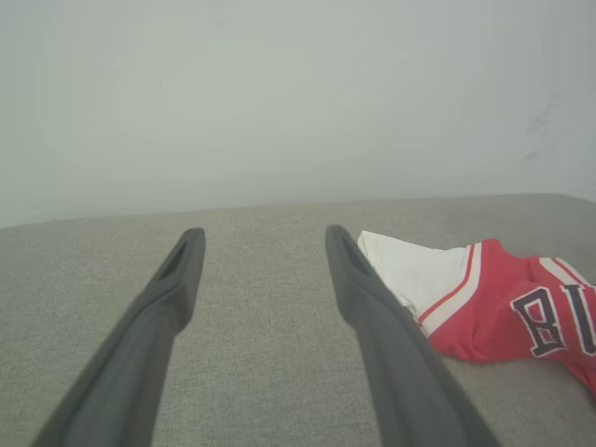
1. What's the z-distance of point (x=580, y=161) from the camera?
82.3 cm
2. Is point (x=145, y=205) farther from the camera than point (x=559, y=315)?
yes
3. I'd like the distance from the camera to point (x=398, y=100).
61.9 cm
